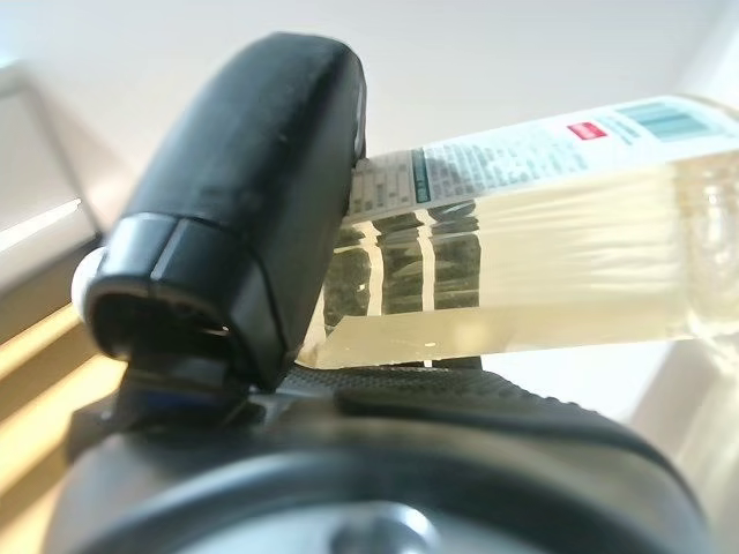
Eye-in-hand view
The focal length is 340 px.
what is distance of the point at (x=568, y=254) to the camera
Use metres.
0.085 meters
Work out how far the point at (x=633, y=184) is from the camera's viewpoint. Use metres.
0.078 meters
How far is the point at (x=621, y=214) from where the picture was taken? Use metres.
0.080 meters
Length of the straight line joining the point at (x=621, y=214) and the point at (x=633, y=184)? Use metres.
0.007 meters
